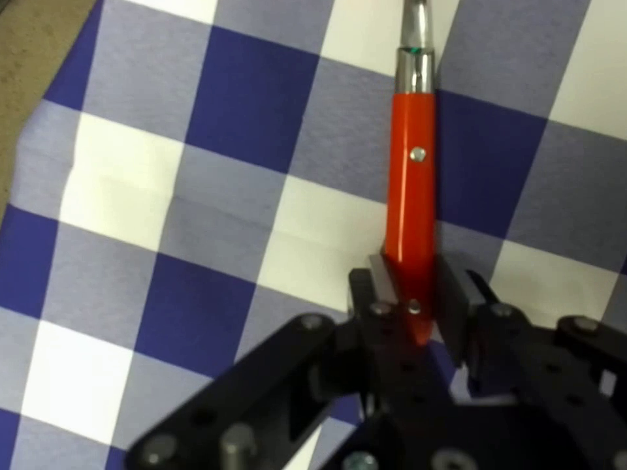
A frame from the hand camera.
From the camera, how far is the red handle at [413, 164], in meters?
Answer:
It's roughly 0.160 m from the lens.
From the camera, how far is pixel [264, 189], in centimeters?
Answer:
About 17.8 cm from the camera.
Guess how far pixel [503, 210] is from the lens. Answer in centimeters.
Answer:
I'd say 16.7 cm.
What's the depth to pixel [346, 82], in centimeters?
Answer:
About 16.8 cm from the camera.
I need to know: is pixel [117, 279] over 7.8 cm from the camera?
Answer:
yes
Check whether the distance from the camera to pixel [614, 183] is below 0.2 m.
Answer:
yes
